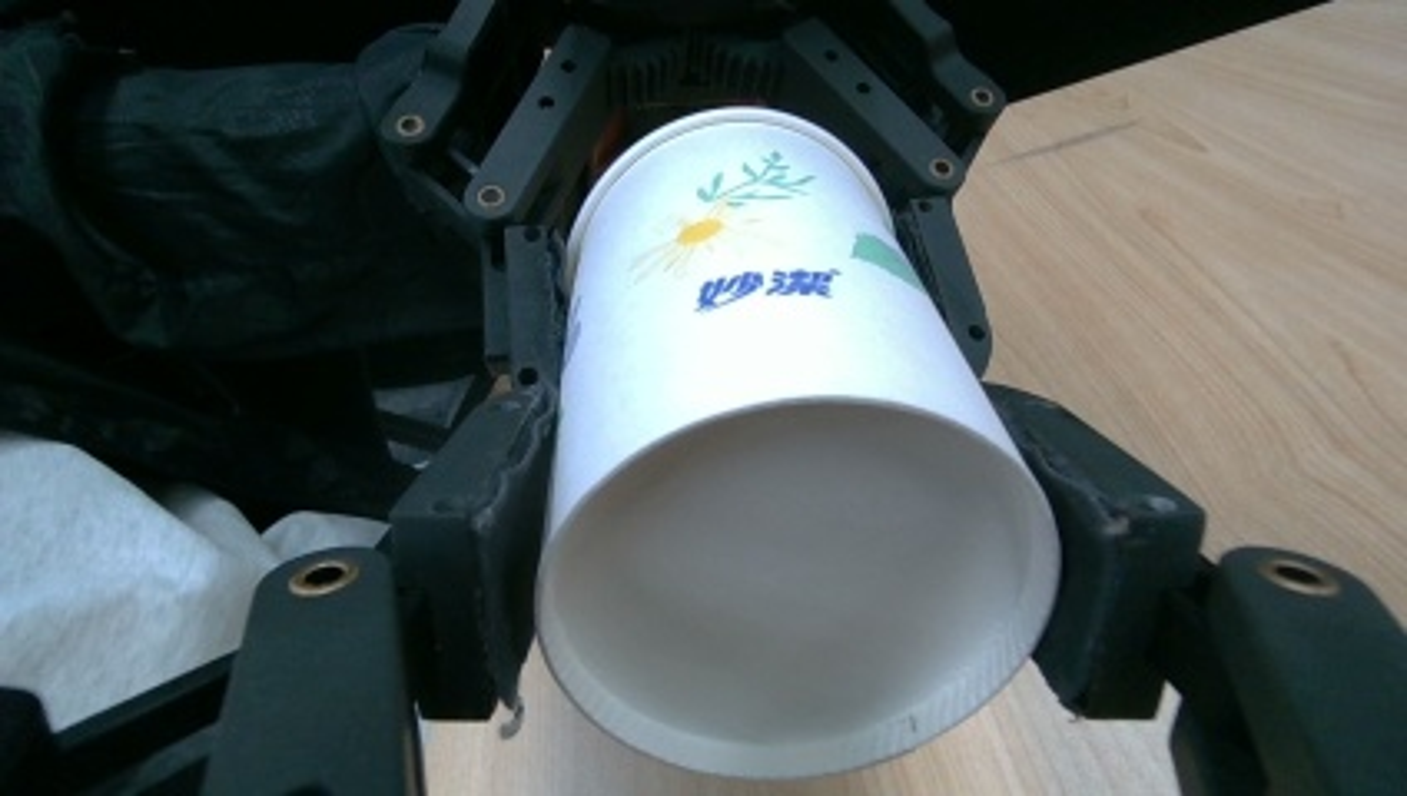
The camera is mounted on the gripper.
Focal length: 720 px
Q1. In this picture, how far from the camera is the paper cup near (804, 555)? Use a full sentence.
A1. In camera coordinates, the paper cup near (804, 555) has a depth of 72 mm.

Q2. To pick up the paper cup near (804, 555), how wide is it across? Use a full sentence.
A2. The span of the paper cup near (804, 555) from edge to edge is 47 mm.

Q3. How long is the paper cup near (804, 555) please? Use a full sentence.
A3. The length of the paper cup near (804, 555) is about 92 mm.

